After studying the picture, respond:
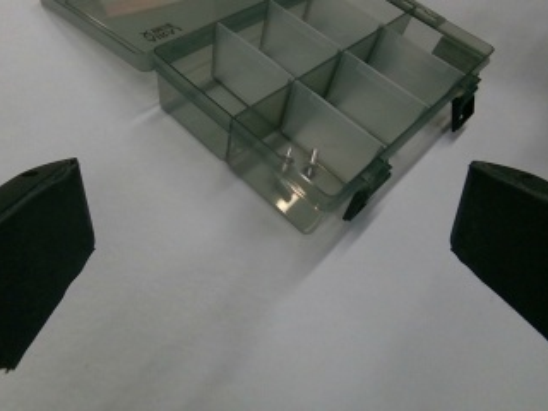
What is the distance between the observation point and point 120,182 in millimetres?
198

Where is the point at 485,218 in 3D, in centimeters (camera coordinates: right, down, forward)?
(4.6, 0.3, 8.4)

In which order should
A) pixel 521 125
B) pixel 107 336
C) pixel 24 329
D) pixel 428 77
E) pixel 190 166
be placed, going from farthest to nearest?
pixel 521 125 → pixel 428 77 → pixel 190 166 → pixel 107 336 → pixel 24 329

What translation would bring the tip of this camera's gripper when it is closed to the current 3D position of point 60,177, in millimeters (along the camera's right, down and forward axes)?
(-43, -1, -33)

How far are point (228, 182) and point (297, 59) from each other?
0.359 feet

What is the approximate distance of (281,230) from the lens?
202 mm

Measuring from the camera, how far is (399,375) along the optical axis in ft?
0.568

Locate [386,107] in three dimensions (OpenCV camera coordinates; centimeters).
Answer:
(6.9, -6.1, 23.5)

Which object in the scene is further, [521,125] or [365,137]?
[521,125]

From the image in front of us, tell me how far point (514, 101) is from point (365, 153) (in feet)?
0.627

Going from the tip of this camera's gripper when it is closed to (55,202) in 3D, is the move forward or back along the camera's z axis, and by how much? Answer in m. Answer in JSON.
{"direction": "back", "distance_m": 0.034}

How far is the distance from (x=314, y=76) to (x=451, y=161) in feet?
0.368

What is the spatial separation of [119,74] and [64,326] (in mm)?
166

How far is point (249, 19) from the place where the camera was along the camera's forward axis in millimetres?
247

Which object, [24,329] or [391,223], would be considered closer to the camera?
[24,329]

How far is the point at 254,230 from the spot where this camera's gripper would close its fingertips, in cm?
9.3

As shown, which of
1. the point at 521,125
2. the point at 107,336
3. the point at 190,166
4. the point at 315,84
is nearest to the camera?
the point at 107,336

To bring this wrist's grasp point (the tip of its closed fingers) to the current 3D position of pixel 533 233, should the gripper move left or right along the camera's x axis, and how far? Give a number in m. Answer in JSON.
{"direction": "right", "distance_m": 0.051}

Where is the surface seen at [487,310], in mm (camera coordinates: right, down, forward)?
(111, 55, 201)

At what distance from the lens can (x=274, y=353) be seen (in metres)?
0.167

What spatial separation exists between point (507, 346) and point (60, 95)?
11.32 inches

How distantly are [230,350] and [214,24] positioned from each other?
0.186 m

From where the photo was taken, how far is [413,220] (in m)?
0.224

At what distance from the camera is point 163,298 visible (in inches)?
6.67

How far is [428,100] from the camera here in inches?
10.42

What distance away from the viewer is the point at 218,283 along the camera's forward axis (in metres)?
0.179

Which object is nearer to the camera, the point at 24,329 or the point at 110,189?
the point at 24,329
